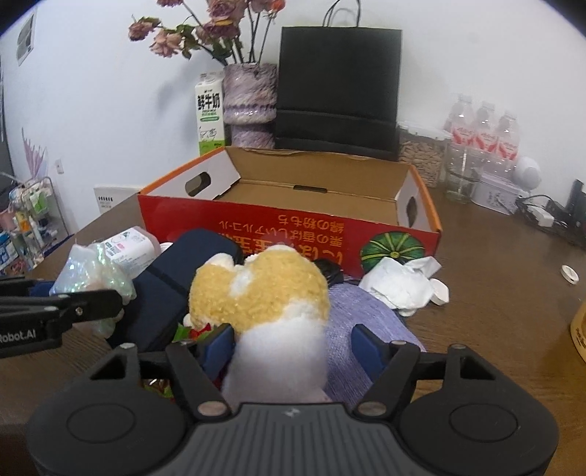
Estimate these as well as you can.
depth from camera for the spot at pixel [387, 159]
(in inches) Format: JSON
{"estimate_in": 19.8}
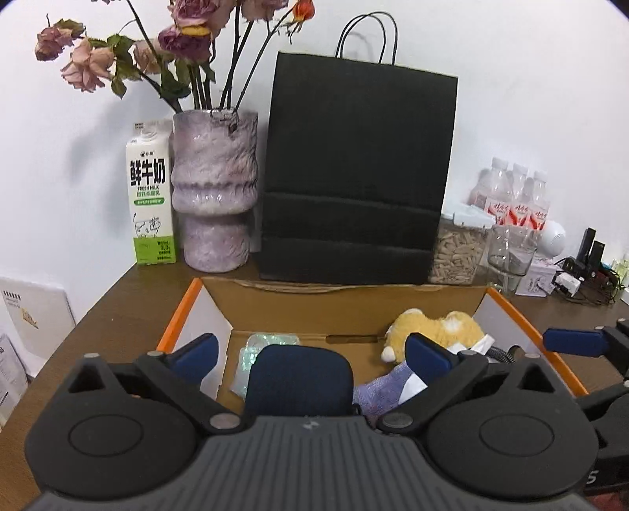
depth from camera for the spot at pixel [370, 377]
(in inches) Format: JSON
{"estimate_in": 10.4}
